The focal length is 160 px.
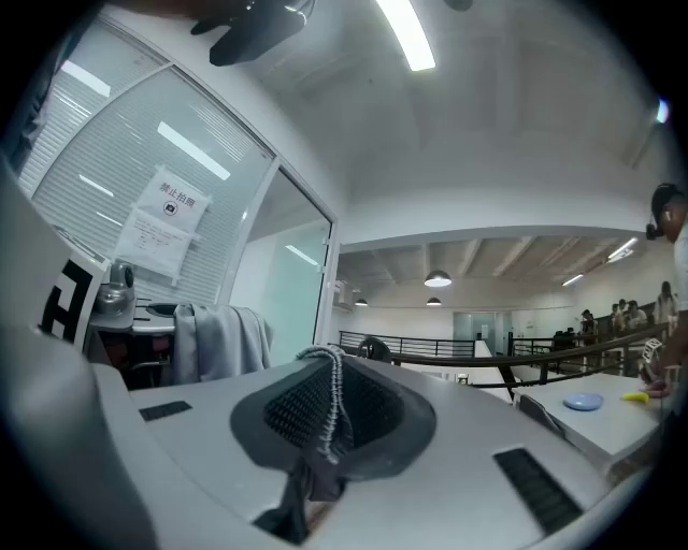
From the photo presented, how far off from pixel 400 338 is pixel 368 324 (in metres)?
1.426

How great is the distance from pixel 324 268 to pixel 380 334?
5511mm

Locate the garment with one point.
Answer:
(220, 346)

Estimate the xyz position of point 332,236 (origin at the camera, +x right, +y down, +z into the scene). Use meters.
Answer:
(-0.121, -0.436, 1.727)

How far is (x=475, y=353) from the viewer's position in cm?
449.0

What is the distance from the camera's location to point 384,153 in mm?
1977

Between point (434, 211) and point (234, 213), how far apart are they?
1.723 metres

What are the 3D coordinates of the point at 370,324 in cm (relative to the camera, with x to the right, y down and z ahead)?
(109.5, 198.5, 655.2)

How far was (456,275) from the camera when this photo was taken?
5439 mm

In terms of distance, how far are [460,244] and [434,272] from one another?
2.096 metres

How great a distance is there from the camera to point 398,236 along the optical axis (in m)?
1.571

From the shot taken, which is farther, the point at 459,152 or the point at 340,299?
the point at 340,299

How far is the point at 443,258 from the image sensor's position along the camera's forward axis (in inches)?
180.92

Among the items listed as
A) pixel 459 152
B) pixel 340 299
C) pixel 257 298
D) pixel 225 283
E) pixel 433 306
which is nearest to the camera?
pixel 225 283

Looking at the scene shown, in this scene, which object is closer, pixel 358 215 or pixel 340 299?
pixel 358 215

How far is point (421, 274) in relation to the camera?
217.17 inches

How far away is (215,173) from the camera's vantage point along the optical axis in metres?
0.689

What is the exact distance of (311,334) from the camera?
4.810 ft
